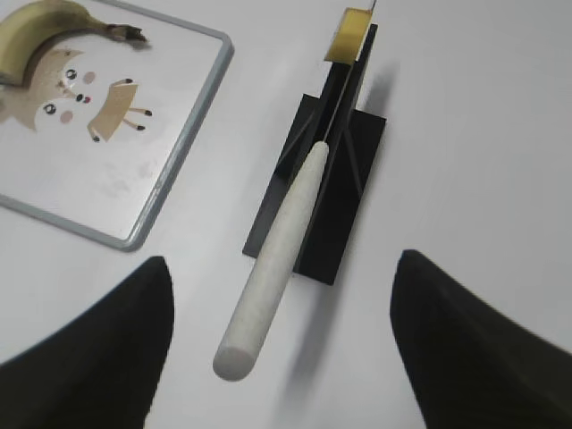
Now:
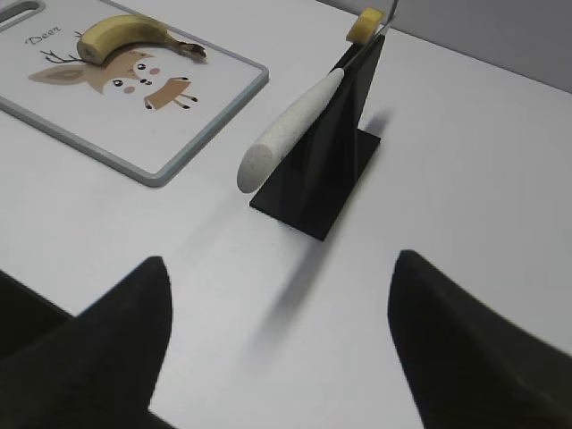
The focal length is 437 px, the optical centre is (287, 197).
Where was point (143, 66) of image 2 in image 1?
[73, 73]
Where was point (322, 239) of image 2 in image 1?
[331, 283]
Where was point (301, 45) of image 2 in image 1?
out of view
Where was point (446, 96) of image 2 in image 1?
[462, 23]
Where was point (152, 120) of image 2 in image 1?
[104, 157]
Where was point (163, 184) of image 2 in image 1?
[139, 245]
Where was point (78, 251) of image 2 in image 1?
hidden
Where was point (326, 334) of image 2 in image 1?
[349, 401]
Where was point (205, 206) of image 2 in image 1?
[193, 266]
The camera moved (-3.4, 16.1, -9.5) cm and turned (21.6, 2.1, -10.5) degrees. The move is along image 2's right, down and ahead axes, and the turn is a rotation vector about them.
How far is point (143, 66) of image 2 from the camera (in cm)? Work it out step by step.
Same point in image 1: (73, 73)
Lens distortion: small
Corrected for the turn = (73, 73) rotated by (-21.6, -2.1, 10.5) degrees = (75, 203)
Disparity in y = 203 - 66 = 137 px
Pixels from centre = 203 - 197 = 6 px
Depth = (focal length * move down - pixels from centre * move ahead) / disparity = (437 * 16.1 - 6 * (-9.5)) / 137 = (7035.7 - (-57)) / 137 = 7092.7 / 137 = 51.8 cm
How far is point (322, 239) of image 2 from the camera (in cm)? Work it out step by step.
Same point in image 1: (331, 283)
Lens distortion: small
Corrected for the turn = (331, 283) rotated by (-21.6, -2.1, 10.5) degrees = (285, 483)
Disparity in y = 483 - 239 = 244 px
Pixels from centre = 483 - 197 = 286 px
Depth = (focal length * move down - pixels from centre * move ahead) / disparity = (437 * 16.1 - 286 * (-9.5)) / 244 = (7035.7 - (-2717)) / 244 = 9752.7 / 244 = 40.0 cm
